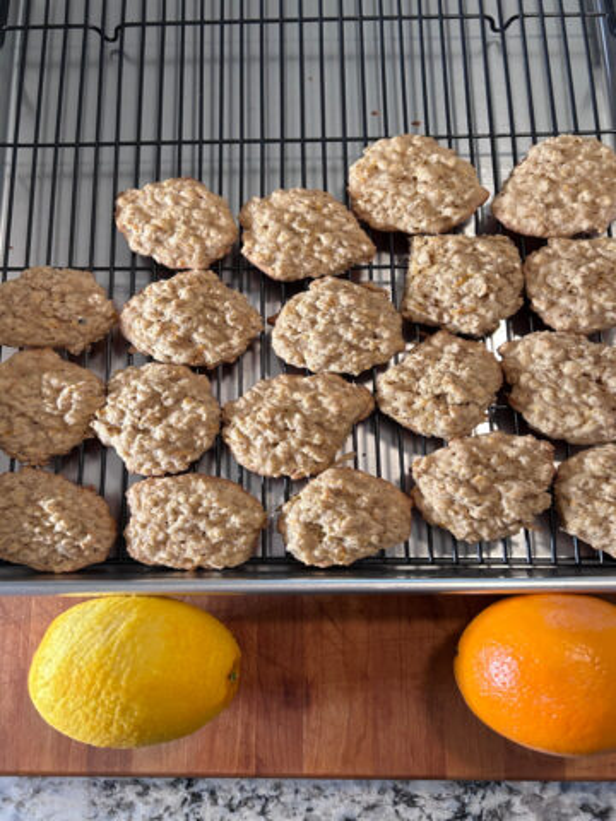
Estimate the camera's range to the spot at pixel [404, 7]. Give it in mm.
653
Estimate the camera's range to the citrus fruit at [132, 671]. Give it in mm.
476
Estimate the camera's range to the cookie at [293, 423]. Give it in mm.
532
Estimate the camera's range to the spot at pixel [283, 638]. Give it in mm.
538
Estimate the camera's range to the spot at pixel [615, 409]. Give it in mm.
532
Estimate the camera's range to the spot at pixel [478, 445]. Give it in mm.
530
